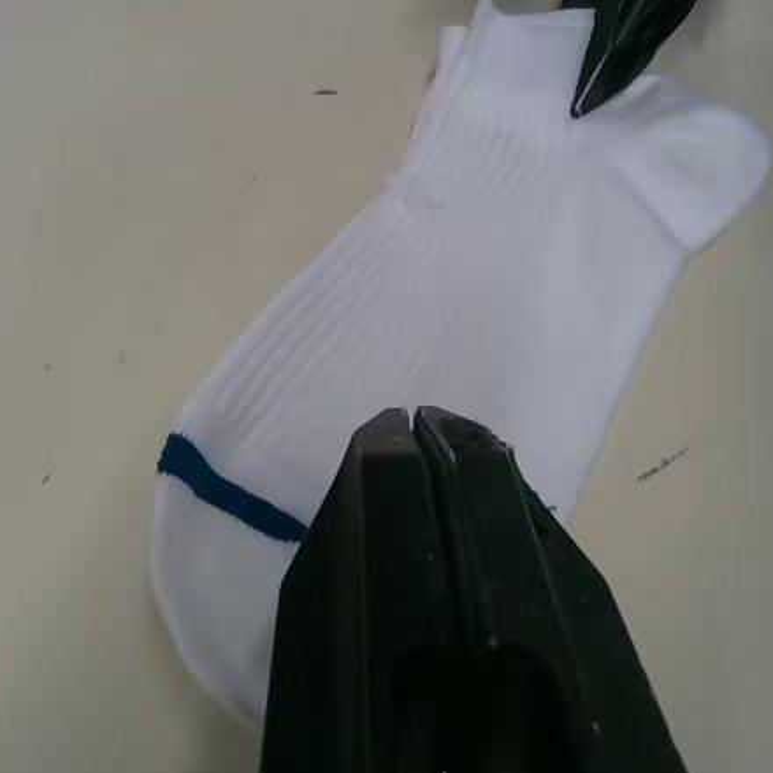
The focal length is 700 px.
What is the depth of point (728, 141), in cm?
20.4
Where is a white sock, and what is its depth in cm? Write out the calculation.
Position in the image: (494, 292)
Opposite edges: (294, 279), (582, 480)
Span in the image = sqrt((582 - 294)^2 + (480 - 279)^2) = 351 px
Actual span: about 8.0 cm
Depth = focal length * actual span / span in the image = 700 * 8.0 / 351 = 16.0 cm
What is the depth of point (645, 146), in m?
0.200
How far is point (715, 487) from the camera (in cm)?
15.3
